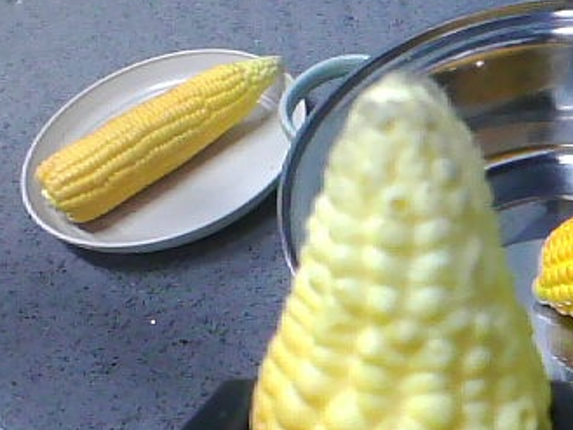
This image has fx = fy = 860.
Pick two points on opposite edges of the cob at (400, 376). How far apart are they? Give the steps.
Actual size ≈ 3.4 cm
Opposite edges: (259, 371), (548, 382)
Size in the image = √((548 - 259)² + (382 - 371)²) = 289 px
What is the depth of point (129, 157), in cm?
54.6
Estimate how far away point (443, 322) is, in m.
0.09
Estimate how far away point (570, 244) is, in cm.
37.8
